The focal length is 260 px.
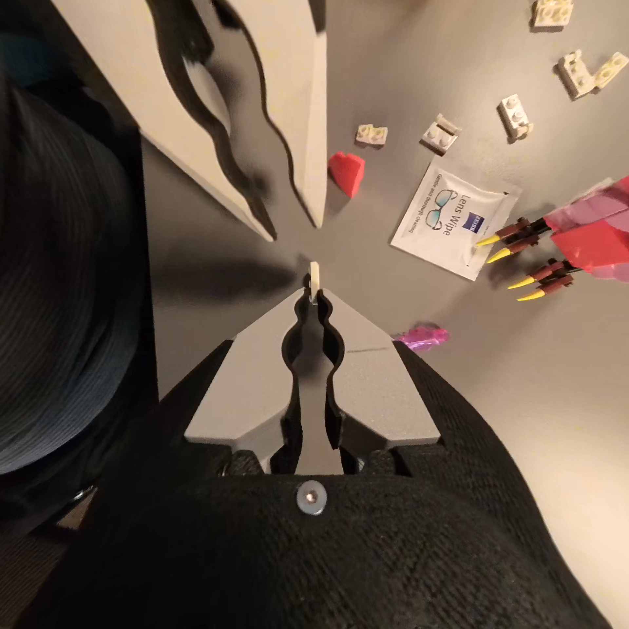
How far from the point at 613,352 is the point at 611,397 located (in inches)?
0.92

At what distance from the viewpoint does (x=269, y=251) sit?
0.533 ft

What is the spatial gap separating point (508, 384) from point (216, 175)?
17.4cm

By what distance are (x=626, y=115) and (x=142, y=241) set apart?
1.106 ft

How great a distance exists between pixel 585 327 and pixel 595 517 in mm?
97

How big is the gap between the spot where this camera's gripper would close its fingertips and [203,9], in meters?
0.200

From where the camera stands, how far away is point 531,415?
0.459 feet

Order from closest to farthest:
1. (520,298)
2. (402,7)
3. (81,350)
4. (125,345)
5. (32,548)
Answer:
(520,298), (402,7), (81,350), (125,345), (32,548)

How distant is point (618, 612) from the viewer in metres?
0.132

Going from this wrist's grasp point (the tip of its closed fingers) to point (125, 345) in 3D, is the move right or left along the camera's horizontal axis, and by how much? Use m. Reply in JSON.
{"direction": "left", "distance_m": 0.160}

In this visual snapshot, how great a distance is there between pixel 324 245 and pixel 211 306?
8.0 centimetres

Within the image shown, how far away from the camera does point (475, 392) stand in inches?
5.67

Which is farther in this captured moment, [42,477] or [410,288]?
[42,477]

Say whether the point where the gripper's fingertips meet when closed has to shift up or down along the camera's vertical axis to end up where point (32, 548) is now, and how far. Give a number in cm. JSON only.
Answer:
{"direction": "down", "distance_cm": 23.6}

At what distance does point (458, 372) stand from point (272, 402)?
11.7cm

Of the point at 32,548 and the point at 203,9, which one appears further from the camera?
the point at 32,548

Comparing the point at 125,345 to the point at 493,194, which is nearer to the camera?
the point at 493,194

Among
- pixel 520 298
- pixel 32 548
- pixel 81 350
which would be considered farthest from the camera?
pixel 32 548

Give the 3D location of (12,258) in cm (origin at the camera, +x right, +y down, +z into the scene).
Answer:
(-17.7, -3.3, 15.5)

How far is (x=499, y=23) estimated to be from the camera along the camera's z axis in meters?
0.148

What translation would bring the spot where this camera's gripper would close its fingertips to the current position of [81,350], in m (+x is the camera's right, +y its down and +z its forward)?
(-0.172, 0.040, 0.042)

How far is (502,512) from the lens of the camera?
5.1cm

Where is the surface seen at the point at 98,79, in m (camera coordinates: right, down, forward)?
(-0.069, -0.075, 0.084)

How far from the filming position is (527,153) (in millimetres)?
144

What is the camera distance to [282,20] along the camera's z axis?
2.94 inches

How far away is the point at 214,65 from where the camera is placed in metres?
0.171

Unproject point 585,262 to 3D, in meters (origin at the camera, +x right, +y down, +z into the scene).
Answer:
(0.102, -0.020, 0.100)
